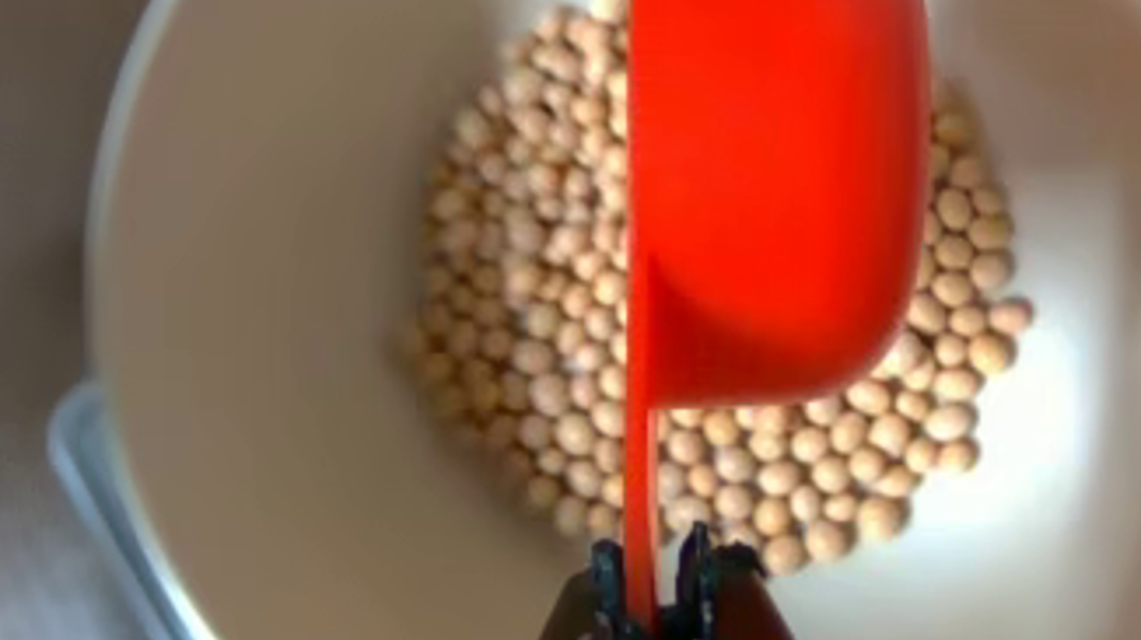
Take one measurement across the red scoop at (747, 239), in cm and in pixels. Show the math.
Real size: about 2.8 cm
Opposite edges: (630, 239), (917, 241)
Apparent size = sqrt((917 - 630)^2 + (241 - 239)^2) = 287 px
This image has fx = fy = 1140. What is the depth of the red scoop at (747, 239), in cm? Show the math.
Distance = focal length * real size / apparent size = 1140 * 2.8 / 287 = 11.1 cm
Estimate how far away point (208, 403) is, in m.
0.177
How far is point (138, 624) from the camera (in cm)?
26.9
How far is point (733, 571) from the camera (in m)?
0.083
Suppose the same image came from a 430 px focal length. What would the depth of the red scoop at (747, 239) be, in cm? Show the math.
Distance = focal length * real size / apparent size = 430 * 2.8 / 287 = 4.2 cm
